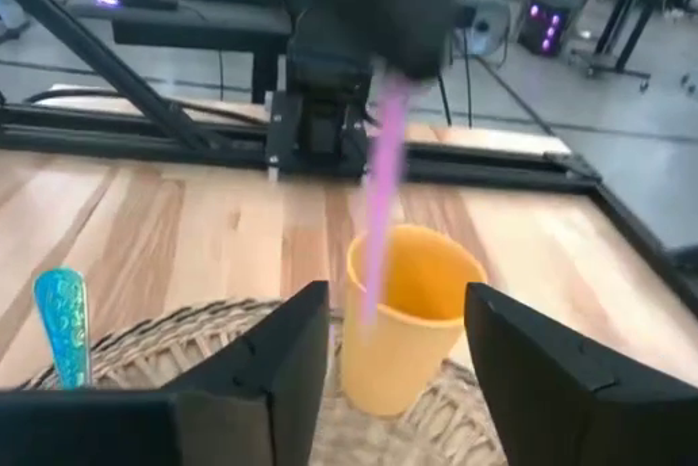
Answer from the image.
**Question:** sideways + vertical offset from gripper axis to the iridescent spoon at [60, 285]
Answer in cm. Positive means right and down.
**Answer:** (-14.2, 3.6)

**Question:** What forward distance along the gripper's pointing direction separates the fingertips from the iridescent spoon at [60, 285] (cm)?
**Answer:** 7.4

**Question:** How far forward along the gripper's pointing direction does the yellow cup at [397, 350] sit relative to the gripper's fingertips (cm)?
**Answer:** 10.4

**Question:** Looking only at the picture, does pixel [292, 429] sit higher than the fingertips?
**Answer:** no

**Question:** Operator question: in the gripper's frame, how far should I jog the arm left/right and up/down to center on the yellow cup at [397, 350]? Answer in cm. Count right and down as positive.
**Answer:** (1.1, 9.2)

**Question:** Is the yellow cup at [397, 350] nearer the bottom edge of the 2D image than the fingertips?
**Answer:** yes

